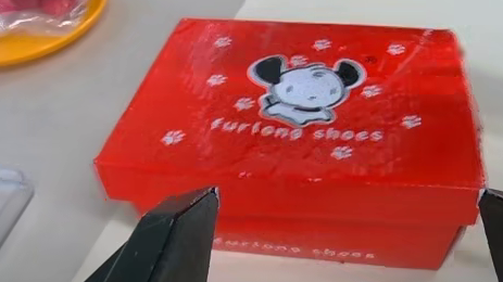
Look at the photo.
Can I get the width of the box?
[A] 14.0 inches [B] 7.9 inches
[B]
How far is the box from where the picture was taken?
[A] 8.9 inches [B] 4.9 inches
[A]
